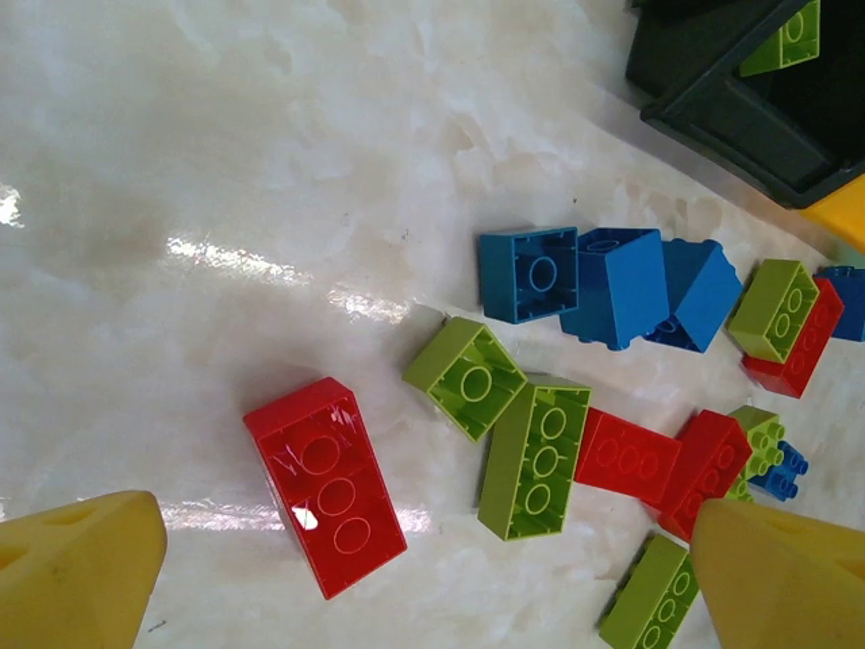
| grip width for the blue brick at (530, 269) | 4 centimetres |
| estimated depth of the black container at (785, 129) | 22 centimetres |
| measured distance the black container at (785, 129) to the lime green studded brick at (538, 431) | 16 centimetres |
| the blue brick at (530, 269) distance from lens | 19 centimetres |
